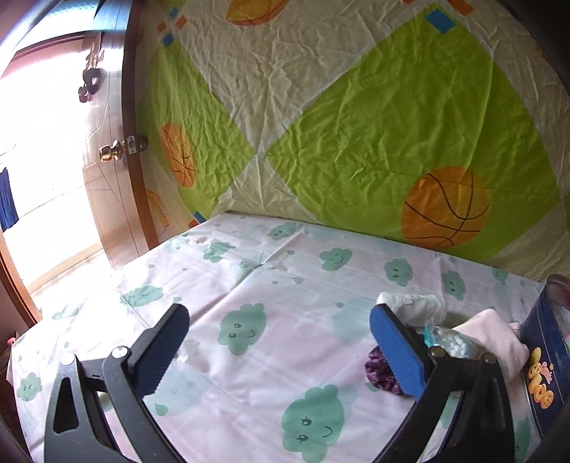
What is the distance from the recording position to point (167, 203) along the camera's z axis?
62.2cm

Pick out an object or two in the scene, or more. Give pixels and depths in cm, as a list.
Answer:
- white roll (416, 306): 17.5 cm
- wooden door (117, 171): 52.9 cm

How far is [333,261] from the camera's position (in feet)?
1.009

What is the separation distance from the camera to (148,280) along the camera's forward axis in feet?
0.902

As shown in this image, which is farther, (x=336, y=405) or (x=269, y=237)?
(x=269, y=237)

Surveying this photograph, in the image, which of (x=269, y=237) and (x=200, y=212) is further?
(x=200, y=212)

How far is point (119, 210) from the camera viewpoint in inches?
24.75

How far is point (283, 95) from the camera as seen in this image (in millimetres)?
283

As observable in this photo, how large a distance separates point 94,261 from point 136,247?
81.10 inches

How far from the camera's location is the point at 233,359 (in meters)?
0.171

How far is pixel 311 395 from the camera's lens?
139 mm

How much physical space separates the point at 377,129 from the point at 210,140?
0.313 metres

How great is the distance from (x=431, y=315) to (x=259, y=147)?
351 mm

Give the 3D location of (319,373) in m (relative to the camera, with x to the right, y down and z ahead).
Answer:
(0.034, 0.108, 0.157)

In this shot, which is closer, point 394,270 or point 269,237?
point 394,270

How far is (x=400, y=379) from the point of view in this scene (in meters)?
0.067

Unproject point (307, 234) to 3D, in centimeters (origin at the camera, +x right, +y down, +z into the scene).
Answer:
(5.1, -1.6, 38.2)

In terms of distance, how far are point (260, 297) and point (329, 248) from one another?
6.02 inches
